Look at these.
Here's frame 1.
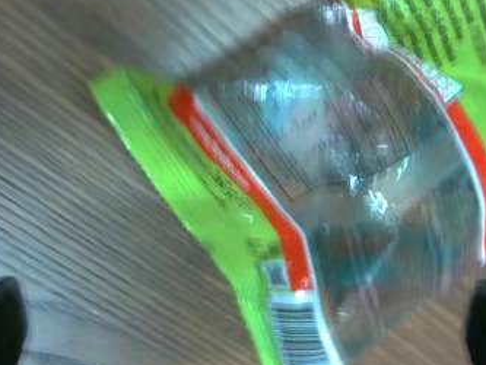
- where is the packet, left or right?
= right
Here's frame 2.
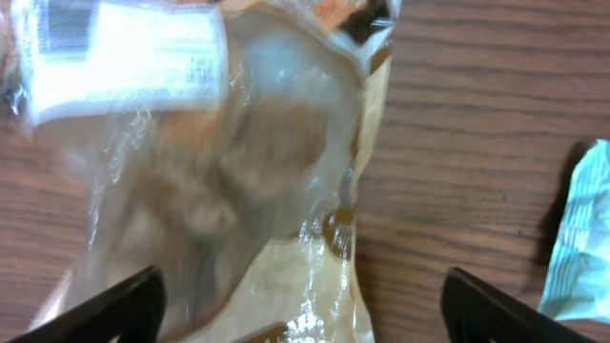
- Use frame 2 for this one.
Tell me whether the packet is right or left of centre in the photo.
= right
